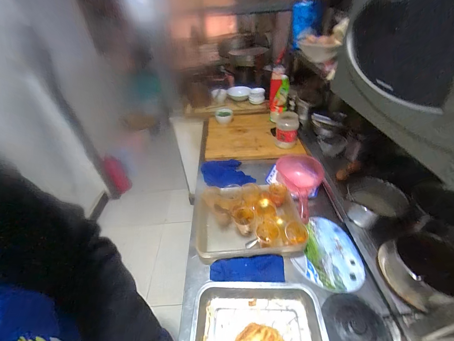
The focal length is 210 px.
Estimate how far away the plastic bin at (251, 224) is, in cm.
67.0
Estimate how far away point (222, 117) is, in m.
1.174
